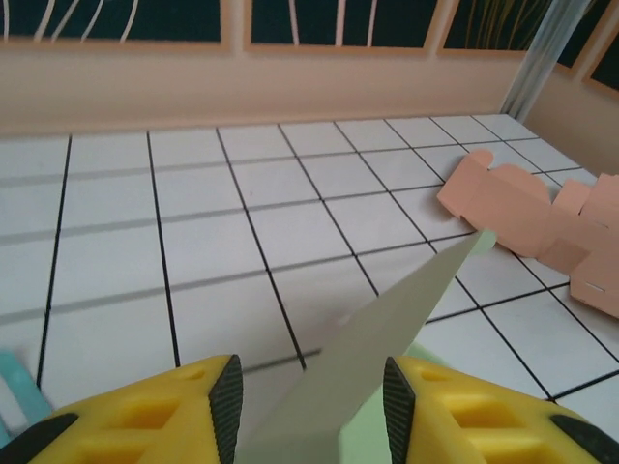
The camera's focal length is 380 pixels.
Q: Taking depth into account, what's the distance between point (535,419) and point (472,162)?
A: I'd say 575 millimetres.
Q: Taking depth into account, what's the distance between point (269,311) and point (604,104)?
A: I'd say 709 millimetres.
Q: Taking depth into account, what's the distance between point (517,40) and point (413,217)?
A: I'd say 495 millimetres.
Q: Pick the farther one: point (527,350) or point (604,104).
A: Probably point (604,104).
